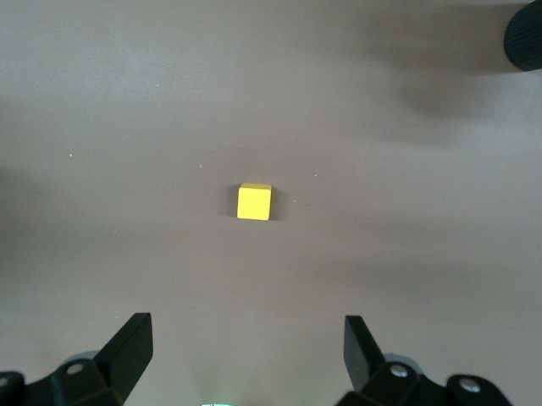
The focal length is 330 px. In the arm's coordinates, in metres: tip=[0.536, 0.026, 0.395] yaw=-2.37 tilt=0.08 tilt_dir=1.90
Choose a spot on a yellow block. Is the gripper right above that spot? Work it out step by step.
Yellow block: pixel (255, 201)
Spot straight below the gripper: (272, 195)
Error right in the picture ≈ -0.025 m
Error up in the picture ≈ -0.002 m
Picture right, in the arm's axes = (cos(yaw), sin(yaw)) = (cos(-2.37), sin(-2.37)) = (-0.717, -0.697)
Picture up, in the arm's axes = (-sin(yaw), cos(yaw)) = (0.697, -0.717)
Move = error right × picture right + error up × picture up = -0.025 × (-0.717, -0.697) + (-0.002) × (0.697, -0.717) = (0.017, 0.019) m
New position = tip + move = (0.536, 0.026) + (0.017, 0.019) = (0.553, 0.045) m
Length of the move = √(0.017² + 0.019²) = 0.025 m
Lined up (within 0.02 m)? 0.025 ≥ 0.02, so no
